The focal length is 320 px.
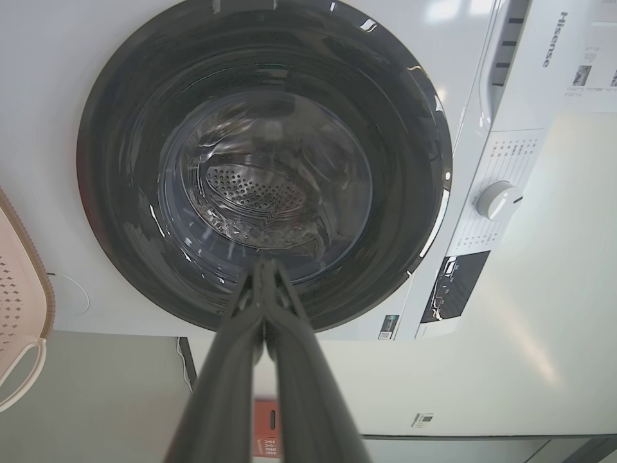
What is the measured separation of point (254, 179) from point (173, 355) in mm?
1107

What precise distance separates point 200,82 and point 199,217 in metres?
0.200

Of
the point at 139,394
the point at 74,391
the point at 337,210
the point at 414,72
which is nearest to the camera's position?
the point at 414,72

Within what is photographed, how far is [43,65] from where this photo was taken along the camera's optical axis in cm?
31.8

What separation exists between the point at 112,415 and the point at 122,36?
99.9cm

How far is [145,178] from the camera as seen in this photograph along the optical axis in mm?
390

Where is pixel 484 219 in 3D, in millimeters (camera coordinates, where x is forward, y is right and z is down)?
(487, 253, -18)

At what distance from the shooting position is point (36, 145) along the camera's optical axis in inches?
14.43

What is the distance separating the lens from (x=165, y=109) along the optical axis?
1.158ft

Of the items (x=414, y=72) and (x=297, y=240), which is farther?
(x=297, y=240)

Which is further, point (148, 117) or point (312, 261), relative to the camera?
point (312, 261)

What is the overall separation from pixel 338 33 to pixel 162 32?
0.180 meters

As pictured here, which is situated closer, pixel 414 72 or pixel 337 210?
pixel 414 72

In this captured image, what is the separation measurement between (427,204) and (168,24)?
1.195ft

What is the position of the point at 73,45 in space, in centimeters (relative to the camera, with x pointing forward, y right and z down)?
(31.1, -26.8, -21.5)

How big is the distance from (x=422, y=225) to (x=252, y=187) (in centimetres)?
24.0

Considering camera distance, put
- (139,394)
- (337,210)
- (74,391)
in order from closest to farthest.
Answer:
(337,210) < (74,391) < (139,394)

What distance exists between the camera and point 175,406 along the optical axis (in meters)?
1.260

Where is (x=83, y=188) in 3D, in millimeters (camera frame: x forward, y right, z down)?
(370, -296, -56)

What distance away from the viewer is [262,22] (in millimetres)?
298

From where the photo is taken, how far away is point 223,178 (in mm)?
441

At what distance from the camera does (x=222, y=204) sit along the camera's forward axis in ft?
1.517

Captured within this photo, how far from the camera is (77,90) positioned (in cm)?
33.7
